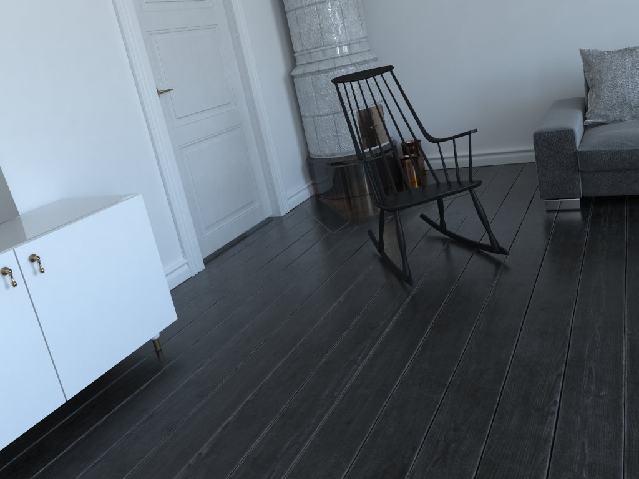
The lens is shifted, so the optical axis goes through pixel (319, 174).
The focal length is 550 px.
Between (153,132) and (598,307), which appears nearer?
(598,307)

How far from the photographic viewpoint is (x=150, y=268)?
7.93 feet

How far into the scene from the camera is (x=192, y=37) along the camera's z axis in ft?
11.9

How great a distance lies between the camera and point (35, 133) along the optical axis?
2596 mm

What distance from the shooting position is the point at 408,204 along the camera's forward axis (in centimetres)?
260

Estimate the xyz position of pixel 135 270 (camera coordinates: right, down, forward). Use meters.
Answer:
(-0.79, 0.41, 2.35)

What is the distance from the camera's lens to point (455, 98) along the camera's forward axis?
4.43m

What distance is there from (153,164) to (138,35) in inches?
29.1

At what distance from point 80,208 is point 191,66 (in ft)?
16.9

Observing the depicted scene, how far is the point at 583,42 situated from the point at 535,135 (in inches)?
48.5

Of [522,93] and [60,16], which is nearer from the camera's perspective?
[60,16]

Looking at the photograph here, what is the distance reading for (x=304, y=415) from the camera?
1864mm

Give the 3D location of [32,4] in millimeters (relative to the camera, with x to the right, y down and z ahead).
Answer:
(-1371, -813, 2628)

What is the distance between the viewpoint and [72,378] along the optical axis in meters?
2.06

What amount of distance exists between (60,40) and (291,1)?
1923 millimetres

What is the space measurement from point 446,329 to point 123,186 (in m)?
1.86

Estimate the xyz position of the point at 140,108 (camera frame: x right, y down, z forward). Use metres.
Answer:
(-1.03, -0.37, 3.15)

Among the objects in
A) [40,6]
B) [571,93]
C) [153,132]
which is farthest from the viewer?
[571,93]

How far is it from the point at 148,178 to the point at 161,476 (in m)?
1.78

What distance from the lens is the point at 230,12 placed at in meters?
3.93

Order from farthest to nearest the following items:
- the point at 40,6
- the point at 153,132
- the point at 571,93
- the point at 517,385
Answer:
1. the point at 571,93
2. the point at 153,132
3. the point at 40,6
4. the point at 517,385

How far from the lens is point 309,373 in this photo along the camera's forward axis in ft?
6.89
